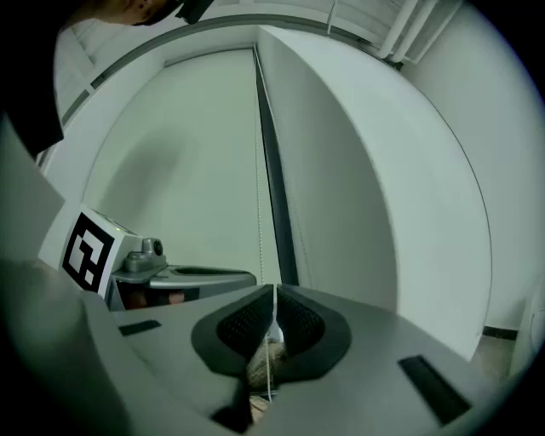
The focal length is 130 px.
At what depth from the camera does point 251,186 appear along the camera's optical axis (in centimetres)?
33.8

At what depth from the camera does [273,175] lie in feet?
1.049

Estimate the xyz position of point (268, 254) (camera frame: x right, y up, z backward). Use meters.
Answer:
(-0.014, -0.087, -0.298)

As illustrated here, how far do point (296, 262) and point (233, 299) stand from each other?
0.215 m

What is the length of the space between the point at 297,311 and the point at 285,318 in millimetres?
24

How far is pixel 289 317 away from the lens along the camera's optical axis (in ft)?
0.262

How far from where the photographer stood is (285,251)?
10.96 inches

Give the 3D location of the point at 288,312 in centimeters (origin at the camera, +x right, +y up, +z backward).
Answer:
(1.0, -7.1, -8.3)

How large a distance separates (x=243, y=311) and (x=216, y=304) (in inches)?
0.66

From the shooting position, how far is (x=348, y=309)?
0.180ft

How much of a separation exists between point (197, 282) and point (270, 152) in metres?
0.346

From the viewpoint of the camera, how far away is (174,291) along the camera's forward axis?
8.2 centimetres

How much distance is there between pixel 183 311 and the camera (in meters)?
0.050

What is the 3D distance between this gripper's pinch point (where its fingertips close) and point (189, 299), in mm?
68

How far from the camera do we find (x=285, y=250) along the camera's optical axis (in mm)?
279

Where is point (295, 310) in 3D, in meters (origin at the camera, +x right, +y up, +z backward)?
(0.014, -0.062, -0.074)

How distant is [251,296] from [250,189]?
0.290 metres

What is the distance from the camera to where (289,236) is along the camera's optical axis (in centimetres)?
28.3

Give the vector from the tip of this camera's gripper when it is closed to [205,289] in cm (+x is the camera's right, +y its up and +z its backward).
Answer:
(-4.9, -0.6, 1.6)

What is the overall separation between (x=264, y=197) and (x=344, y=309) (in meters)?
0.297

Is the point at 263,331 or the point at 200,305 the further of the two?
the point at 263,331

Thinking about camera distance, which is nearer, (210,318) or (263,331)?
(210,318)
